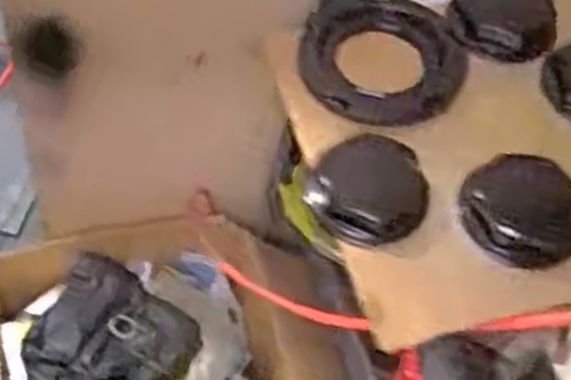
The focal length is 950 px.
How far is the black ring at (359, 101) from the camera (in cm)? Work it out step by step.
Edges: (296, 63), (468, 63)
Physical span ≈ 14.8 cm
Span in pixels = 468 - 296 = 172 px
Distance from the camera = focal length · physical span / span in pixels = 950 · 14.8 / 172 = 81.7 cm
